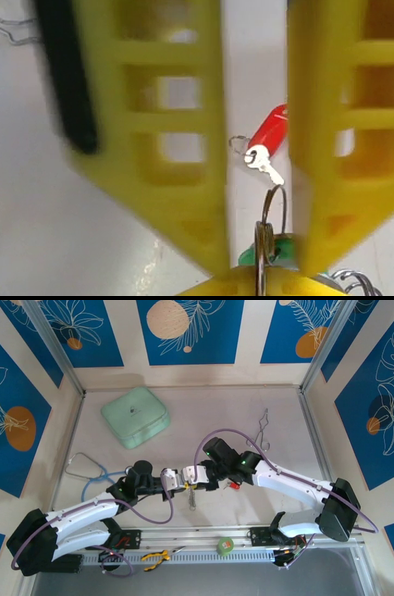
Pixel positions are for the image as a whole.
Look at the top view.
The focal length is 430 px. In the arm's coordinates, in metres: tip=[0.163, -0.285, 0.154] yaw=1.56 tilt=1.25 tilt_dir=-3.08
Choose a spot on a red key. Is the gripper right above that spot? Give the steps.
Red key: at (269, 131)
Going straight down, the gripper lands at: (262, 291)
Offset right in the picture ≈ -0.020 m
Offset up in the picture ≈ 0.180 m
Picture right, in the arm's axes = (cos(yaw), sin(yaw)) = (cos(1.56), sin(1.56)) = (0.011, 1.000)
Picture up, in the arm's axes = (-sin(yaw), cos(yaw)) = (-1.000, 0.011)
Move = offset right × picture right + offset up × picture up = -0.020 × (0.011, 1.000) + 0.180 × (-1.000, 0.011) = (-0.180, -0.018) m
Target = tip + move = (0.163, -0.285) + (-0.180, -0.018) = (-0.017, -0.303) m
Distance to move = √((-0.180)² + (-0.018)²) = 0.181 m
Lined up (within 0.02 m)? 0.181 ≥ 0.02, so no
